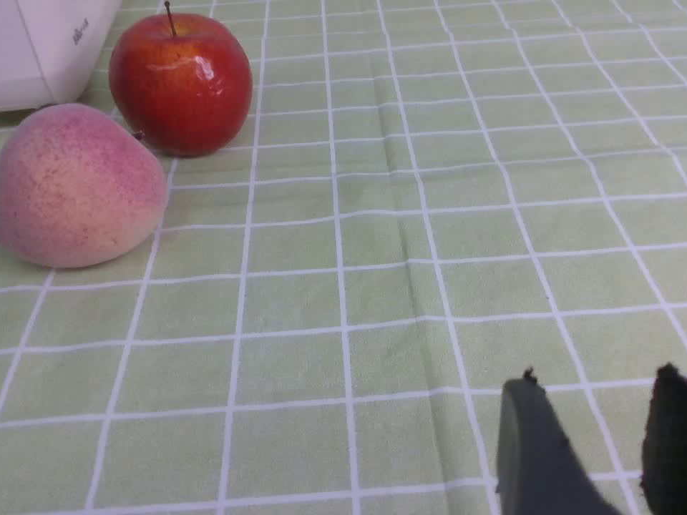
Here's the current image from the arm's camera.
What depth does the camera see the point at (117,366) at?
It's 28.0 centimetres away.
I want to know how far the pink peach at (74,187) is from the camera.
It's roughly 28.4 centimetres from the lens.
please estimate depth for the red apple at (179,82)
About 35.4 centimetres from the camera.
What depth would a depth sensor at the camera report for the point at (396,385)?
The point at (396,385) sits about 26.4 centimetres away.
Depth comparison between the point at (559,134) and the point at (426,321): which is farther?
The point at (559,134) is the farther one.
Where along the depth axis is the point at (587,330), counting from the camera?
The point at (587,330) sits about 28.1 centimetres away.
